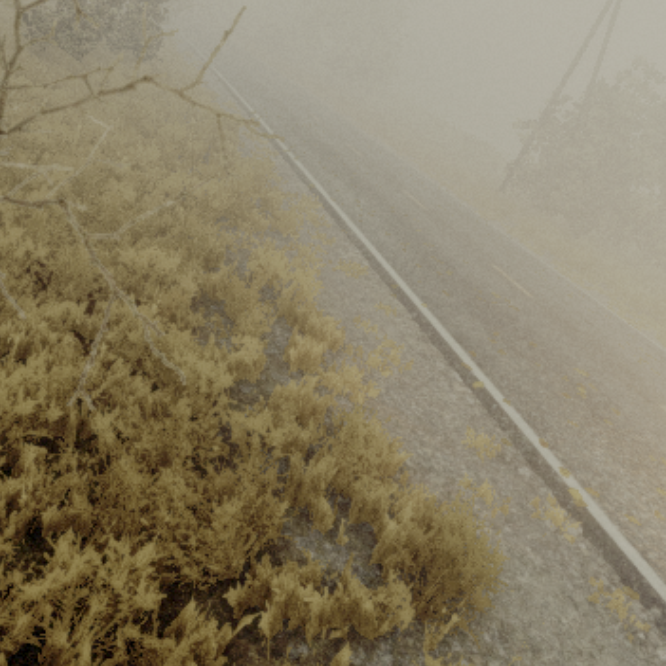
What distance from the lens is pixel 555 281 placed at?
15.3 metres

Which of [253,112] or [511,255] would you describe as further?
[253,112]

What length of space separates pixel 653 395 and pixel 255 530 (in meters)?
8.21

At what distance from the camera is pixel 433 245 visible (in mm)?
13224

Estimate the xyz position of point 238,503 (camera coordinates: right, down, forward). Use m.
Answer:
(-0.60, 1.04, 4.07)

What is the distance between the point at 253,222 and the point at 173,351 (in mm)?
5153

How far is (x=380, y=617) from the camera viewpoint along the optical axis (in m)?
4.37

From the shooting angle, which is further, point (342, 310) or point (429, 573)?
point (342, 310)

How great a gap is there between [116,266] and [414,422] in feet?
12.4

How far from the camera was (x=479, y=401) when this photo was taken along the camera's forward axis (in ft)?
26.2

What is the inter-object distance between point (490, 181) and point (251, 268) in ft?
88.5

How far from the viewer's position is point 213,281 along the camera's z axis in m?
7.51

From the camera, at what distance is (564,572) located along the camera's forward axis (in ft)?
19.1

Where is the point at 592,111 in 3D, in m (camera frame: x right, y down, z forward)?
(11.65, -10.01, 26.00)

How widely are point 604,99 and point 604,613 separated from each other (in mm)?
25509

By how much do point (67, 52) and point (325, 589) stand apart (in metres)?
15.8

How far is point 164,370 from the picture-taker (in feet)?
18.6

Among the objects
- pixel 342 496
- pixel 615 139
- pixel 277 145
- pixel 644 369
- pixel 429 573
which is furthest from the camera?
pixel 615 139

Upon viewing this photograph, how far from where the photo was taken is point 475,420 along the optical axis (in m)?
7.55

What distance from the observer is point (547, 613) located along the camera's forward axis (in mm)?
5266

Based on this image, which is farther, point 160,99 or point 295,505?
point 160,99

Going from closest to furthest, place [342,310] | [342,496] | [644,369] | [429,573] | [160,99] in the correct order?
[429,573] → [342,496] → [342,310] → [644,369] → [160,99]
